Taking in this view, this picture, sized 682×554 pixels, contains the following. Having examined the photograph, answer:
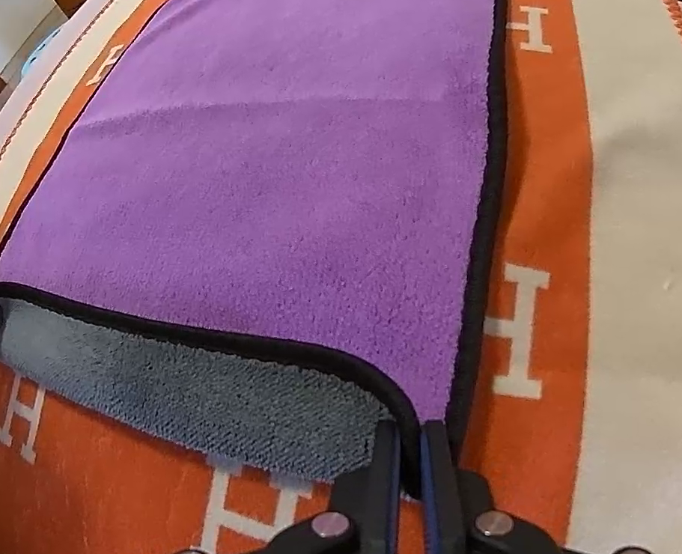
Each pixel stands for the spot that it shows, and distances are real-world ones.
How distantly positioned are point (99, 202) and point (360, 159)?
150mm

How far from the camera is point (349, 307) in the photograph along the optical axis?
15.9 cm

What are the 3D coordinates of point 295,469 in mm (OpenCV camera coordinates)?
(-16, 61, 137)

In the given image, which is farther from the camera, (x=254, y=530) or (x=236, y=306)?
(x=236, y=306)

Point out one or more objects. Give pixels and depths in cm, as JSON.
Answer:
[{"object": "grey underside", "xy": [197, 376], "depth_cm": 15.5}]

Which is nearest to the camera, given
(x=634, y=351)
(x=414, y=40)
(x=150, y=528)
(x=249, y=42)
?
(x=634, y=351)

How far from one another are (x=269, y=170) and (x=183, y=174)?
0.165 ft

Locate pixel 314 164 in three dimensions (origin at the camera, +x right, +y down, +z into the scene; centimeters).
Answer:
(-1.2, -4.8, 19.3)

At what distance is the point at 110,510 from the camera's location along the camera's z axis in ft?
0.522

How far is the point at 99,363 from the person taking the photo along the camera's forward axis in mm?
176

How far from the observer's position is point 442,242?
15.9cm

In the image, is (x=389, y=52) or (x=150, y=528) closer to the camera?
(x=150, y=528)

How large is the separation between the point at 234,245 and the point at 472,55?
0.141m

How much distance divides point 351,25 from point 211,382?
7.98 inches

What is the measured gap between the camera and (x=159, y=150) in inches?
9.13

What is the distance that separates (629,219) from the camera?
150mm

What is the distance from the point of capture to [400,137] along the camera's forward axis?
0.186 meters

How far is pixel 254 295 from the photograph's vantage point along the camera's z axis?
0.172m
